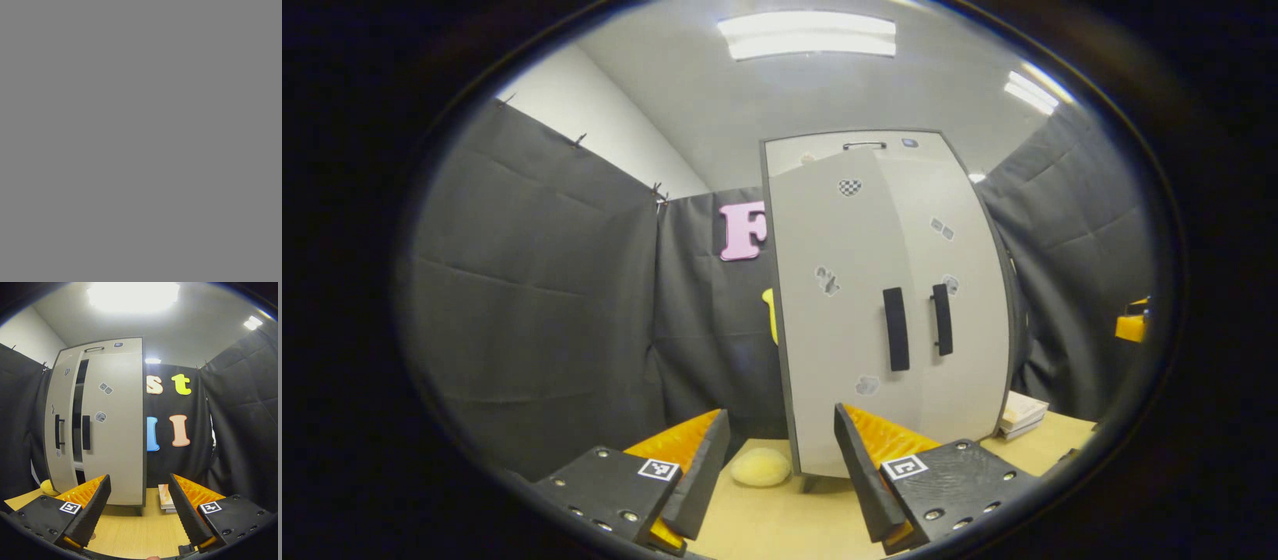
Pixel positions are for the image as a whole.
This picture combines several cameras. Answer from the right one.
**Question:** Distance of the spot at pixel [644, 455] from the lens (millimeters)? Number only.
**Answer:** 75

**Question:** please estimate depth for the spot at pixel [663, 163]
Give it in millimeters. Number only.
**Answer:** 2173

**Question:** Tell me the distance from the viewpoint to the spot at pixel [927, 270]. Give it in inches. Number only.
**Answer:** 16.2

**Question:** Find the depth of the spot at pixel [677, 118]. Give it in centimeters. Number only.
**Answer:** 198.3

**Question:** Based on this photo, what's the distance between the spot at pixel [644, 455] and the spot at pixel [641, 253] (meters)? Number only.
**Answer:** 1.211

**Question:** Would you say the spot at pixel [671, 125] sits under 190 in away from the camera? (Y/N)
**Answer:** Y.

